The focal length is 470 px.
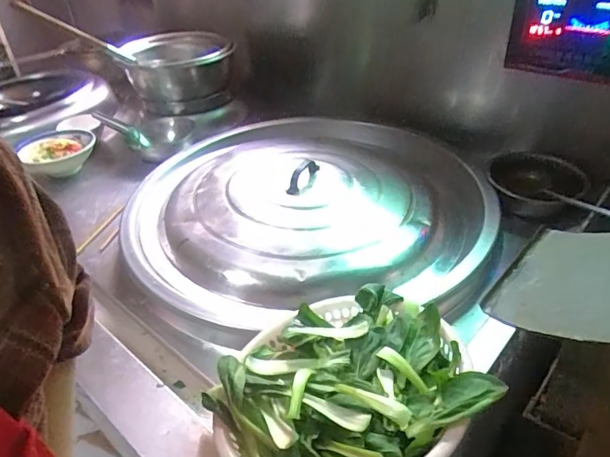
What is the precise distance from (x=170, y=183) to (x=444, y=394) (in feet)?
3.060

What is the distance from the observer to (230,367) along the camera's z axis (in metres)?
0.583

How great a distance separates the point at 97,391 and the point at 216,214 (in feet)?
1.317

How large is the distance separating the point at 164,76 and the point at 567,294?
3.932 feet

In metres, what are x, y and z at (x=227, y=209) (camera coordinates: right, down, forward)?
(-0.158, -0.038, 0.944)

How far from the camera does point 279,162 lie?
1.120 metres

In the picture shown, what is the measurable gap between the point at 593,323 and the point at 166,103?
48.97 inches

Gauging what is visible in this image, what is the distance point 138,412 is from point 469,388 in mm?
424

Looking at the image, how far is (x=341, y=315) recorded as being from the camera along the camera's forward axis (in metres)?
0.716

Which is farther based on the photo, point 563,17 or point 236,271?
point 563,17

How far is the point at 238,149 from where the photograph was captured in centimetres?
121.9

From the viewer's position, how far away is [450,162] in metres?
1.082

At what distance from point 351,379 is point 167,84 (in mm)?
1103

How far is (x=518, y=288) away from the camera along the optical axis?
22.57 inches

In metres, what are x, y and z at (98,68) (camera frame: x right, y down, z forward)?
(-0.800, -0.619, 1.803)

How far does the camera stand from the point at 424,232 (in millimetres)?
957

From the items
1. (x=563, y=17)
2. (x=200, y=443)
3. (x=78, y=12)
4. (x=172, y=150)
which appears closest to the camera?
(x=200, y=443)

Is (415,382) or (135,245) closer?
(415,382)

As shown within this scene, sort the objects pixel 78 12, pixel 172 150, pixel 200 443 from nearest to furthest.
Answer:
1. pixel 200 443
2. pixel 172 150
3. pixel 78 12

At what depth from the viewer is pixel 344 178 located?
40.44 inches

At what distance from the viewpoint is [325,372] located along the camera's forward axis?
0.570 metres

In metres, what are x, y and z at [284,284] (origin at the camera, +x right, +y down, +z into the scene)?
(-0.037, 0.098, 0.814)

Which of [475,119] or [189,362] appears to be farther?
[475,119]
